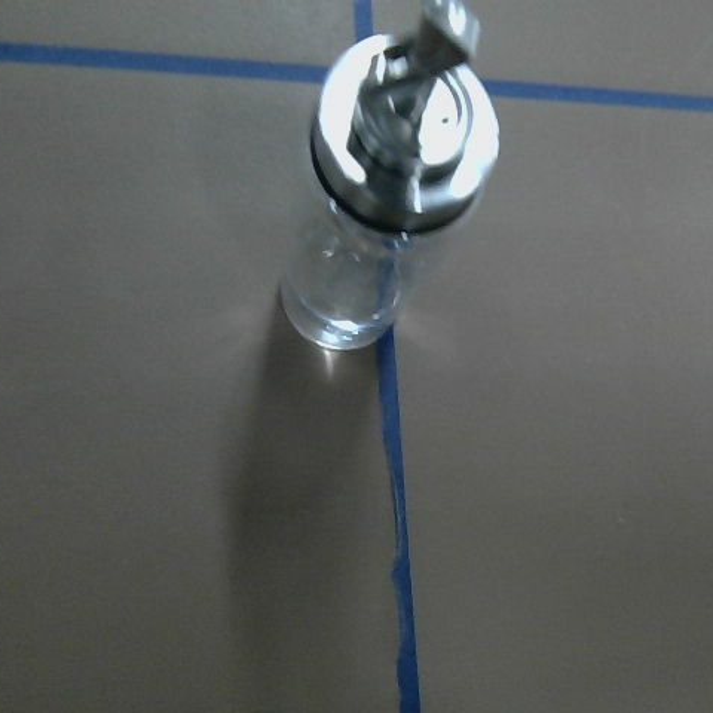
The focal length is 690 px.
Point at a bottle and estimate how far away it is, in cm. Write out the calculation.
Position in the image: (404, 134)
Edges: (312, 158), (480, 191)
Apparent span = √((480 - 312)² + (191 - 158)²) = 171 px
True span ≈ 4.8 cm
Depth = focal length × true span / apparent span = 690 × 4.8 / 171 = 19.4 cm
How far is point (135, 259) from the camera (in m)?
0.322
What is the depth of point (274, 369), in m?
0.330
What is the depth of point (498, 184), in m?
0.381
